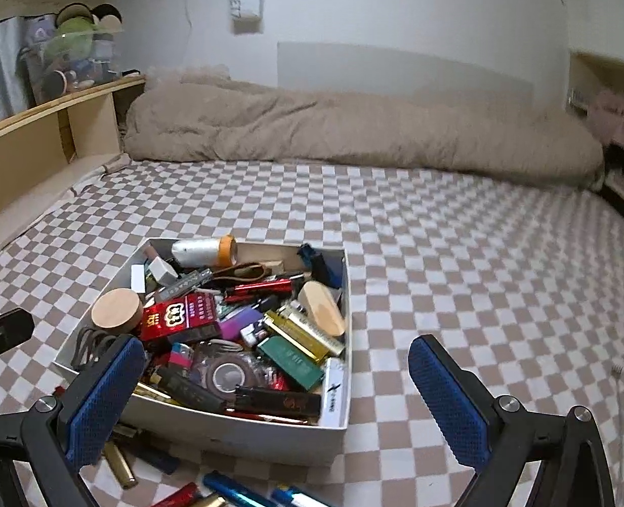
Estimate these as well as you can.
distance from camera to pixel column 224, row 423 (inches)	9
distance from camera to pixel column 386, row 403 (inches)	14
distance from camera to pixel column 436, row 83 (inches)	42
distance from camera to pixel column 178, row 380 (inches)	10
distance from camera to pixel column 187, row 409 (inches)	9
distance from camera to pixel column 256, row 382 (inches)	10
